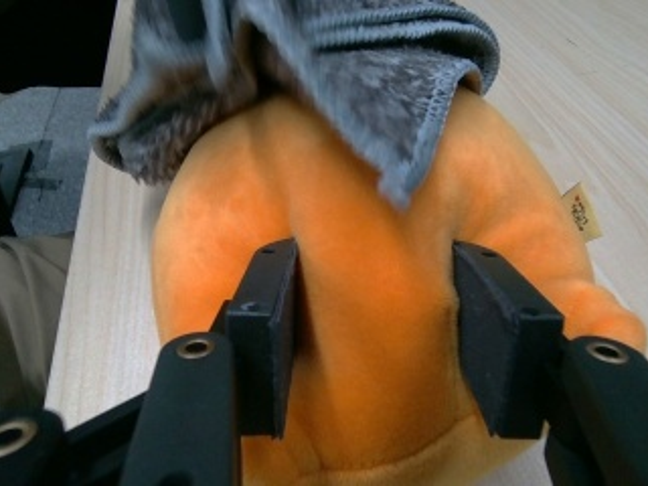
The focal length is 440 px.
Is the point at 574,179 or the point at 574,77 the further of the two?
the point at 574,77

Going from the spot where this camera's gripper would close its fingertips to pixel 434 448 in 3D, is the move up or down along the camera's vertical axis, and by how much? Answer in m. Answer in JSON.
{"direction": "down", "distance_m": 0.035}

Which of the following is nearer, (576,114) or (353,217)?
(353,217)

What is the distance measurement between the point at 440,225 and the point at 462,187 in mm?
11

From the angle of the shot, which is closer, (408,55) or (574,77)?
(408,55)

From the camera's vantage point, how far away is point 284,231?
0.100m

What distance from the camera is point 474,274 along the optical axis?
84 mm

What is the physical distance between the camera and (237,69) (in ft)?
0.364

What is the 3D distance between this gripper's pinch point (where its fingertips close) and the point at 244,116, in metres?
0.054

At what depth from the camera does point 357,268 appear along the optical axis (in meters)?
0.090

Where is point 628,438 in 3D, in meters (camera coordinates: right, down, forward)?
(0.034, 0.022, 0.049)

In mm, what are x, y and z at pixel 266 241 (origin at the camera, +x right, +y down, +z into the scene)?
(-13, 0, 100)

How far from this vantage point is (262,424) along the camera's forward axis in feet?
0.238

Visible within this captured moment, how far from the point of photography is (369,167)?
0.098 meters

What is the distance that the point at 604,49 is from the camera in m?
0.324

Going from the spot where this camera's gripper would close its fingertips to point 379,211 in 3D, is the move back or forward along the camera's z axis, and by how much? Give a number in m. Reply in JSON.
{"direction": "back", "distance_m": 0.018}

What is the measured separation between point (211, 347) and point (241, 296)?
0.034 feet

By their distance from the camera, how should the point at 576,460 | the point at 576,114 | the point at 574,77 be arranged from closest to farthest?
the point at 576,460, the point at 576,114, the point at 574,77

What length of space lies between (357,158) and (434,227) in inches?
0.90

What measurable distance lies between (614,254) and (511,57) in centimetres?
18.6

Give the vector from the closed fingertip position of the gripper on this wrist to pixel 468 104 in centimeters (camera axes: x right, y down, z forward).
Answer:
(2.9, -4.4, 0.6)

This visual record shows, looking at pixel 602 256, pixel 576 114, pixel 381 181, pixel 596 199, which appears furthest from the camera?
pixel 576 114

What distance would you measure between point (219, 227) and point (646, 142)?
0.264 meters

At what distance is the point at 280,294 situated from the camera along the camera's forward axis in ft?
0.246

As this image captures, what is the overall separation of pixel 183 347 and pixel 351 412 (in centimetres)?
3.7

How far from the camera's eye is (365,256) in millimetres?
91

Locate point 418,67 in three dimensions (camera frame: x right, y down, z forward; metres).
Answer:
(0.022, -0.042, 0.104)
